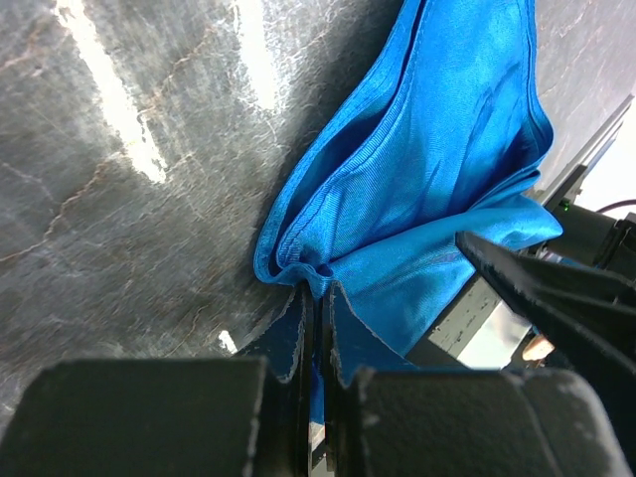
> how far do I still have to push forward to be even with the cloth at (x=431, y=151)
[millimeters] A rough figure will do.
65
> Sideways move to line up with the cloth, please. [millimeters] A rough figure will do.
right 52
